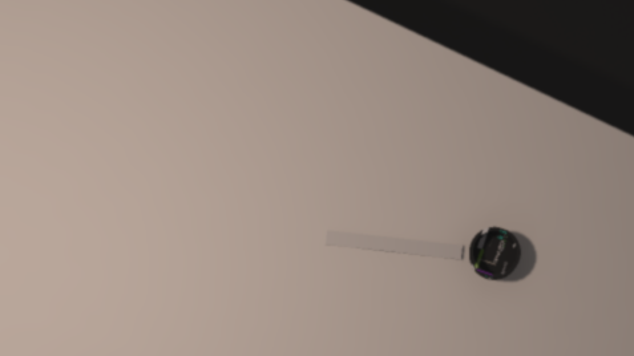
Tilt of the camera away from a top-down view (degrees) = 17°
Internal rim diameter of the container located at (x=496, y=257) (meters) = 0.043 meters
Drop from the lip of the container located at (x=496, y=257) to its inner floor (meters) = 0.017 meters
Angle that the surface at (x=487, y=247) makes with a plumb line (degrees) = 90°
